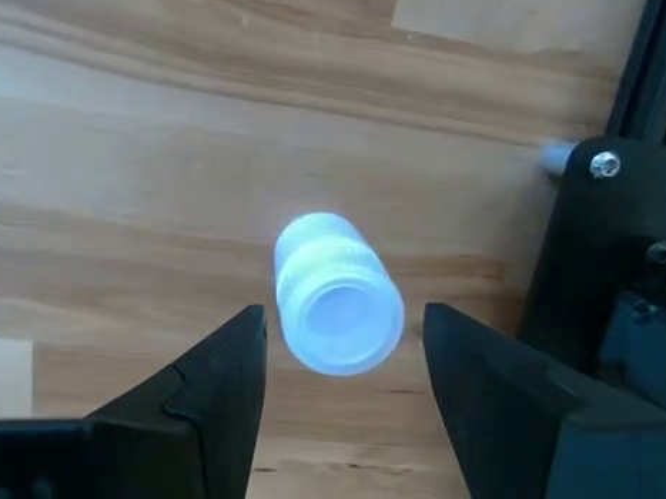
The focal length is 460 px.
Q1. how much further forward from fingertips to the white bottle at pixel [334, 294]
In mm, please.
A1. About 10 mm

